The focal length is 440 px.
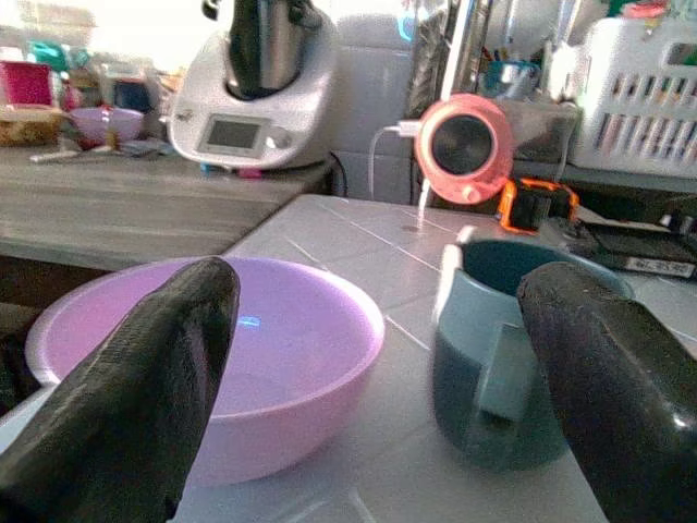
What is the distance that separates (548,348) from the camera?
0.089 metres

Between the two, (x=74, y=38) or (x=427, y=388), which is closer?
(x=427, y=388)

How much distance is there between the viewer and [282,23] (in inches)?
30.00

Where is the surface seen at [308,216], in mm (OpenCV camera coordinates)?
(-52, -50, 587)

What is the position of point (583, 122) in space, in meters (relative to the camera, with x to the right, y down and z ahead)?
(0.321, -0.179, 0.600)

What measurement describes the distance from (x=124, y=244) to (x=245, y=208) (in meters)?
0.176

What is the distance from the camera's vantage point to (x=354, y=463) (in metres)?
0.198

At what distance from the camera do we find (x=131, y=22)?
3.338ft

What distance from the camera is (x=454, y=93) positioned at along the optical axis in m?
0.634

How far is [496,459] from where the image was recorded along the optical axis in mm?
187

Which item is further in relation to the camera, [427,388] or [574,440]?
[427,388]

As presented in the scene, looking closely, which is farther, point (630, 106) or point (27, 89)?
point (27, 89)

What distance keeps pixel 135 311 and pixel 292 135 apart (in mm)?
720

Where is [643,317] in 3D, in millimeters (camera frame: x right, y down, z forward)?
(47, 10, 70)

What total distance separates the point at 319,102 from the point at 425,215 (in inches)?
11.78

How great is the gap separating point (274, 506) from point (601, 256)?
0.415 m

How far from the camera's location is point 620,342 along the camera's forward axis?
0.218 feet

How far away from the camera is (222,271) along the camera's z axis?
3.61 inches

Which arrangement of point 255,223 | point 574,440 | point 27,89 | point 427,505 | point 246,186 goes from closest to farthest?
1. point 574,440
2. point 427,505
3. point 255,223
4. point 246,186
5. point 27,89

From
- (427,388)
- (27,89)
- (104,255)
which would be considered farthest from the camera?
(27,89)

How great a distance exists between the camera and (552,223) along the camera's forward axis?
0.503 meters

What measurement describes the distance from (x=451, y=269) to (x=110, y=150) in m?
0.874

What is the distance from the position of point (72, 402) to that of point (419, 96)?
0.819 meters
